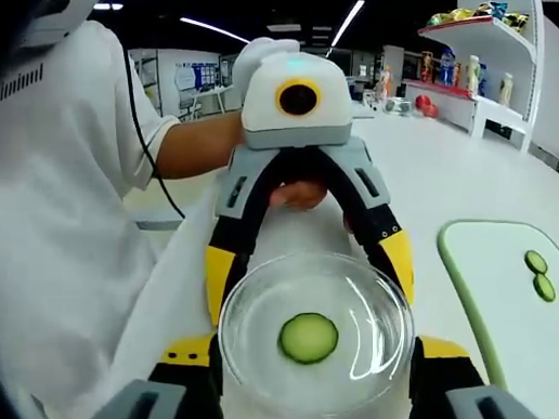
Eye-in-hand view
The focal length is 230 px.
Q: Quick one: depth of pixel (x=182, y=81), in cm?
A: 509.6
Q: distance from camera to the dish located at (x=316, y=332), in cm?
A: 11.4
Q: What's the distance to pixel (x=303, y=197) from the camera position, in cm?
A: 19.0
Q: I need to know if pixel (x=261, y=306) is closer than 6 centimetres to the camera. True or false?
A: false
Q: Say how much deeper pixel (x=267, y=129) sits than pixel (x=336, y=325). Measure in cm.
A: 2.9
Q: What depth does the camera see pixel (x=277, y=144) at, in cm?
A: 16.1
